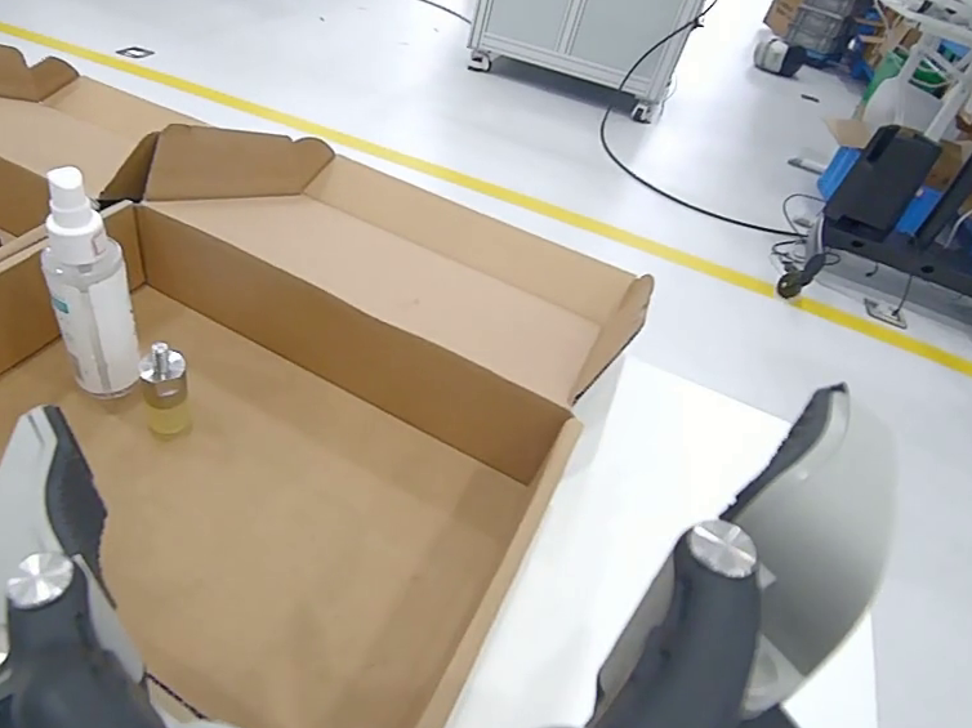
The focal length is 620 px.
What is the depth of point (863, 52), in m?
3.708
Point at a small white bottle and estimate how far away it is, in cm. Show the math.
Pixel: (84, 266)
Opposite edges: (50, 291), (126, 272)
Size in the image = sqrt((126 - 50)^2 + (291 - 272)^2) = 78 px
Physical size: about 4.0 cm
Distance = focal length * physical size / size in the image = 620 * 4.0 / 78 = 31.8 cm
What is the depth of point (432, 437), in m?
0.403
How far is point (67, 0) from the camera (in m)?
2.811
